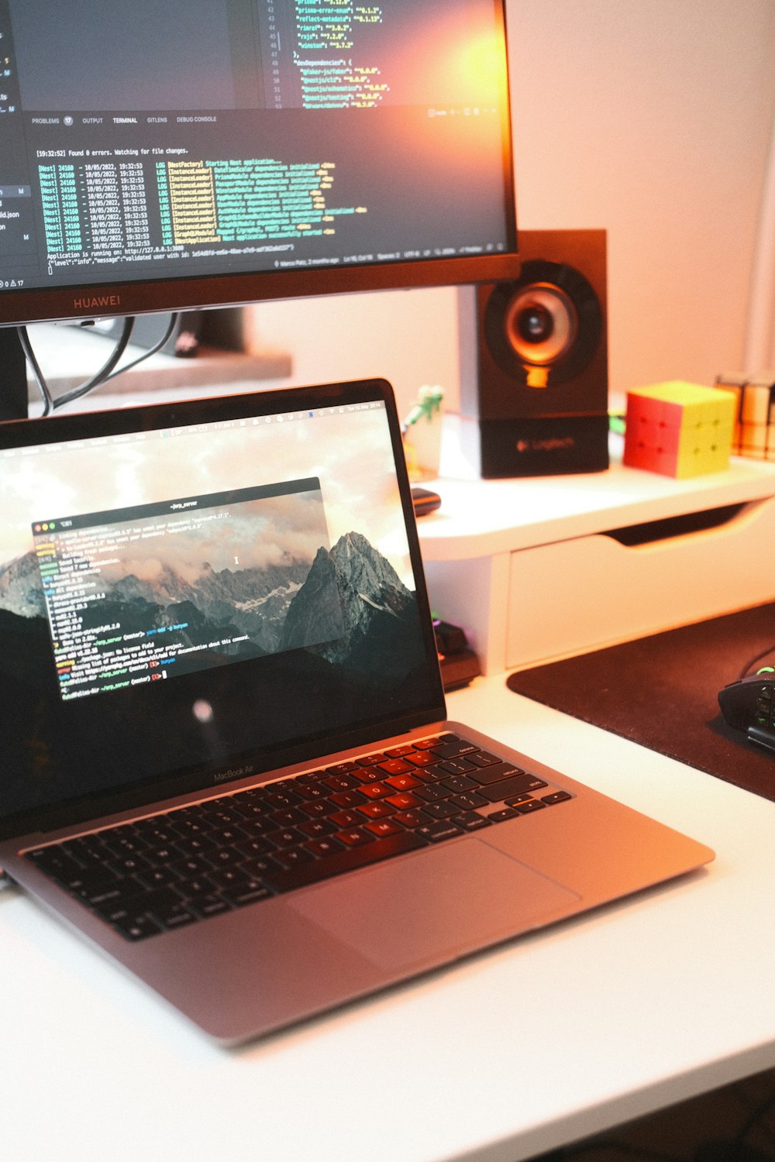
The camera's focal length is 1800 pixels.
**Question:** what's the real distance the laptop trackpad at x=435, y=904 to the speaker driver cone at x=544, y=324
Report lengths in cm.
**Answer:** 49.5 cm

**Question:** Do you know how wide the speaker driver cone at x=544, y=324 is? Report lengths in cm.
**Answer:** 8.5 cm

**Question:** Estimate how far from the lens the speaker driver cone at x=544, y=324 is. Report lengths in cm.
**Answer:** 120.3 cm

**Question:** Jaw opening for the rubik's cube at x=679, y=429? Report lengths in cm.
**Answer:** 6.6 cm

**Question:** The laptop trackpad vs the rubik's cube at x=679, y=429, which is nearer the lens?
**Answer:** the laptop trackpad

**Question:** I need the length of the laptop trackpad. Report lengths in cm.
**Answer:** 12.8 cm

